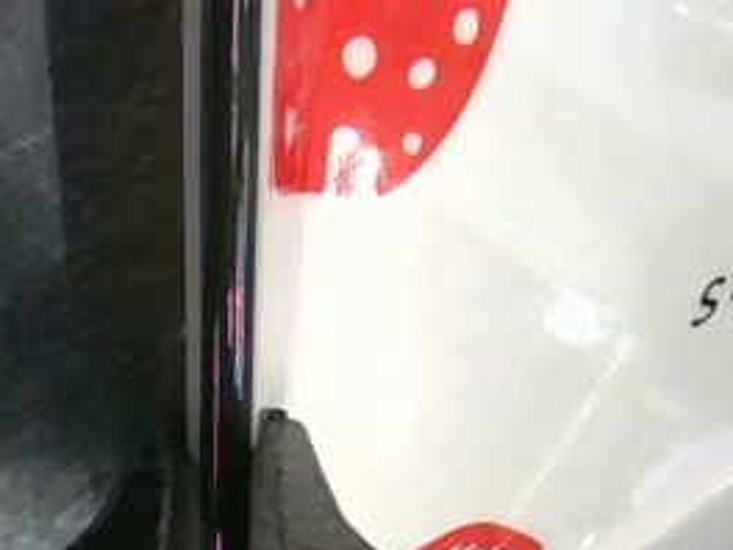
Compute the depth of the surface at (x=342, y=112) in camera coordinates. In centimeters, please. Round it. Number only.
14
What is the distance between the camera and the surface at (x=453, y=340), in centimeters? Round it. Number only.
18
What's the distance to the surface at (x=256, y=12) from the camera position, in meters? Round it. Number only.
0.11
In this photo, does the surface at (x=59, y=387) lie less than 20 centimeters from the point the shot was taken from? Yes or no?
yes
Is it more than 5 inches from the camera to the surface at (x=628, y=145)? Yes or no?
yes
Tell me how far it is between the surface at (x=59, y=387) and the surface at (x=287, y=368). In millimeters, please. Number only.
34
